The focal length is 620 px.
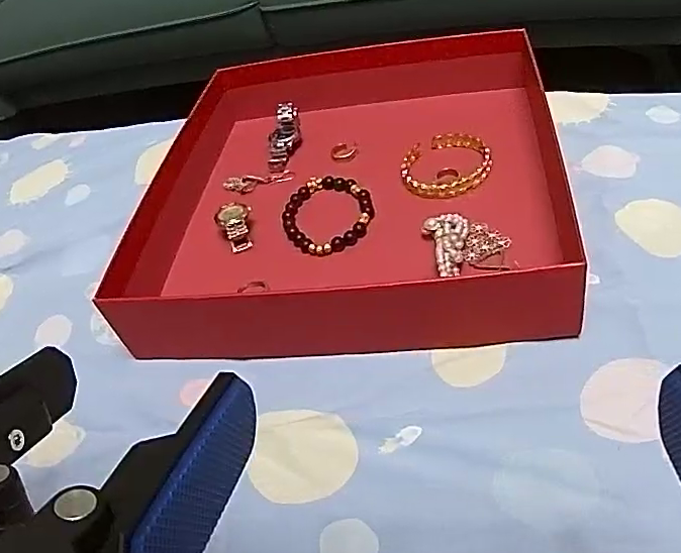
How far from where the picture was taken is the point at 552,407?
0.26 meters

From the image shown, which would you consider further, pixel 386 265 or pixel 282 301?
pixel 386 265

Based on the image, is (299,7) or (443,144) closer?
(443,144)

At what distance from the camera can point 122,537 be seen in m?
0.08

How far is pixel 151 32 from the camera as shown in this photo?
992 millimetres

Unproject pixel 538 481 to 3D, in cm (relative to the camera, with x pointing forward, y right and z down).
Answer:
(23.6, 7.7, 8.6)

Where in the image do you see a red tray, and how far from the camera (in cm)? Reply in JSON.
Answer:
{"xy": [351, 328], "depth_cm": 28.8}

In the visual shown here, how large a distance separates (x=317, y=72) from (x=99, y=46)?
0.77m

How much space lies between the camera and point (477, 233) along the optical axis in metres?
0.34

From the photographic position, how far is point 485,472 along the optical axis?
0.806 ft

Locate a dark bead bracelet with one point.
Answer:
(326, 213)

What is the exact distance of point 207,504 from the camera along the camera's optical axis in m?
0.10

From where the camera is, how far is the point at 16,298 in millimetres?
401

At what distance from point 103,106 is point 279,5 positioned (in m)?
0.64

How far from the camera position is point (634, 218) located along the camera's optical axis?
320 mm

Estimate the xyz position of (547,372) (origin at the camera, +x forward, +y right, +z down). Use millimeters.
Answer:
(271, 93, 46)

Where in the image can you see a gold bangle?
[447, 164]

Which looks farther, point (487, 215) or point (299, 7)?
point (299, 7)

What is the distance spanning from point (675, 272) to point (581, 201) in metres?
0.07

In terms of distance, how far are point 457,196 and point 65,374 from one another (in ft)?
0.88
